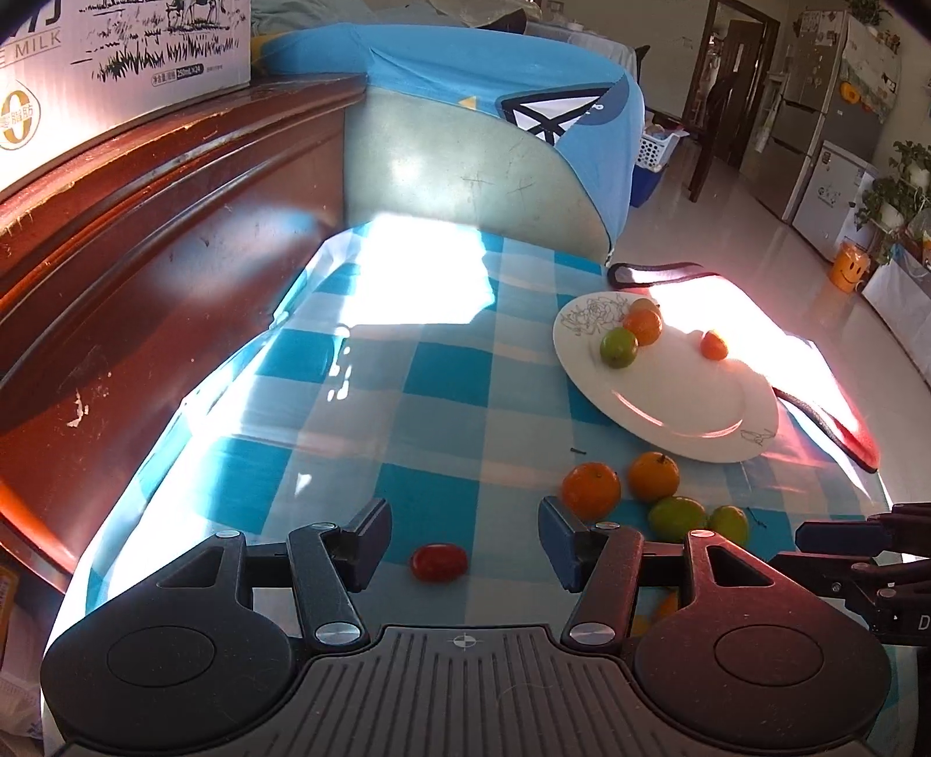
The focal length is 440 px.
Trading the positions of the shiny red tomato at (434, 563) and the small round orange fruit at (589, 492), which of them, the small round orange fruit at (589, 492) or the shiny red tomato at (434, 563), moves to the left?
the small round orange fruit

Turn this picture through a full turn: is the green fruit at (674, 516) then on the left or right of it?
right

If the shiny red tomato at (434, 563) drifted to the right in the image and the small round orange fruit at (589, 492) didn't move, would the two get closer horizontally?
yes

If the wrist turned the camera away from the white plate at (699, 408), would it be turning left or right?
left

